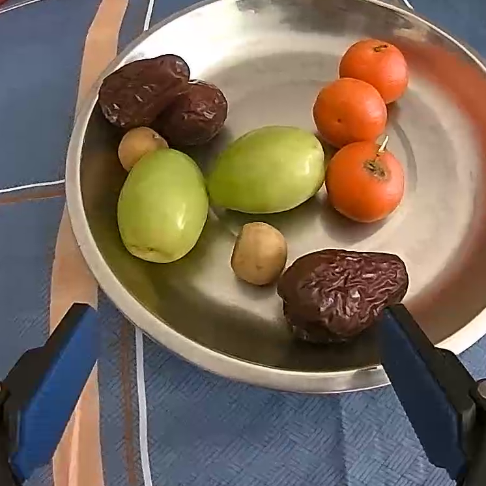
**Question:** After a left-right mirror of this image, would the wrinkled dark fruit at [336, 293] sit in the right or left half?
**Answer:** left

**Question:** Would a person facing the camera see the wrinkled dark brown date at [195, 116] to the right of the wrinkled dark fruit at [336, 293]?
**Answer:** yes

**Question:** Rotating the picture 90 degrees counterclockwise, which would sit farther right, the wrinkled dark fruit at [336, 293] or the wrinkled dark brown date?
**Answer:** the wrinkled dark fruit

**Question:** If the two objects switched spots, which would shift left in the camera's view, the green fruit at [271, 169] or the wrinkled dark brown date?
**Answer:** the green fruit

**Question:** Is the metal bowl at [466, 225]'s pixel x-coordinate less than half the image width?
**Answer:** no

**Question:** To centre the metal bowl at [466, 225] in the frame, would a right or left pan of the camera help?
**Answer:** right

